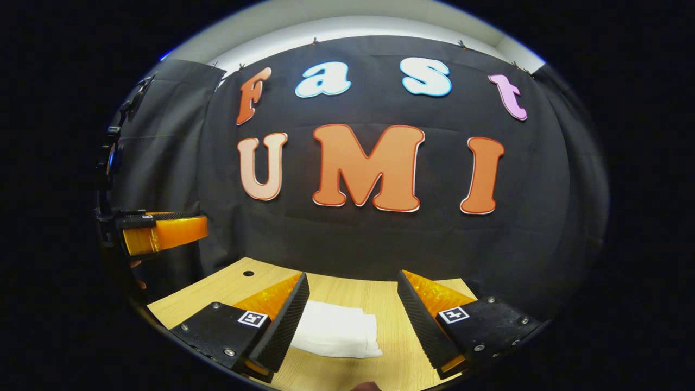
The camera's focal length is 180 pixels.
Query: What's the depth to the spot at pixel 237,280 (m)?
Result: 0.609m.
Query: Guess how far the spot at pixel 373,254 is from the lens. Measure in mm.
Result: 635mm.
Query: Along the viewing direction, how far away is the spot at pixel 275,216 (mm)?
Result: 688mm.
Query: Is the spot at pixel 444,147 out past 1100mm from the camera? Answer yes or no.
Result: No.
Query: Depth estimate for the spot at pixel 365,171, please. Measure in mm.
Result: 560mm.
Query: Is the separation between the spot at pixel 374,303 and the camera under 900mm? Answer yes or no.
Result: Yes.
